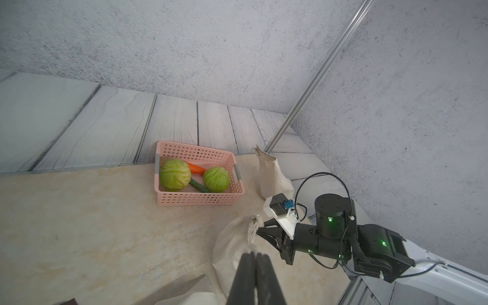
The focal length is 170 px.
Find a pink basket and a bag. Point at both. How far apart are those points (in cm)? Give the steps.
Pink basket: at (206, 157), depth ≈ 69.3 cm
Bag: at (268, 170), depth ≈ 65.2 cm
Difference across the image ≈ 25.4 cm
Depth difference = 69.3 - 65.2 = 4.1 cm
Total distance = sqrt(difference across the image^2 + depth difference^2) = sqrt(25.4^2 + 4.1^2) = 25.7 cm
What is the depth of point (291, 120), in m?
0.88
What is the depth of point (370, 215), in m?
0.70
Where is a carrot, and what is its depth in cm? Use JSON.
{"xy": [195, 169], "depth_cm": 65.4}
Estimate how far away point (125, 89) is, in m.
0.45
